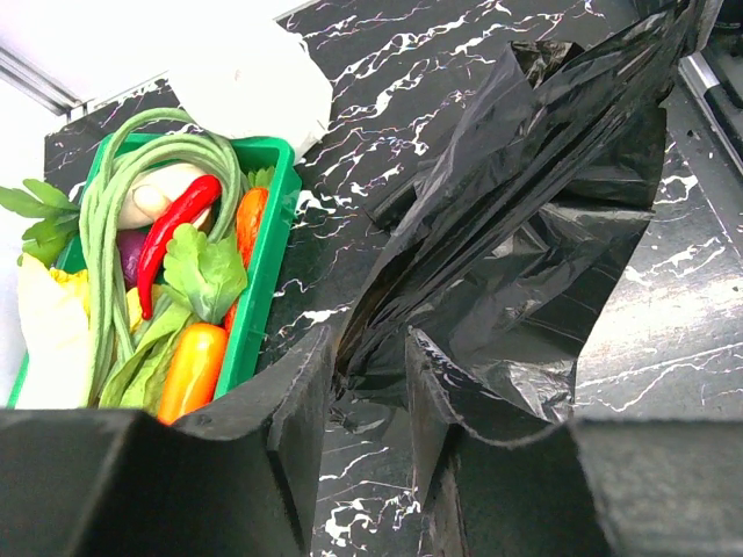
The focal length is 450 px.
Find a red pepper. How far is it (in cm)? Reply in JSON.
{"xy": [204, 190], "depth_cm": 46.0}
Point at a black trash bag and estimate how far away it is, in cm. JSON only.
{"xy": [506, 255], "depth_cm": 22.6}
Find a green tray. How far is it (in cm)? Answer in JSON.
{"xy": [259, 153], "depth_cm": 45.2}
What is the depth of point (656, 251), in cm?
37.7
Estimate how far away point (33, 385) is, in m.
0.431
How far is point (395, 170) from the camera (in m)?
0.465
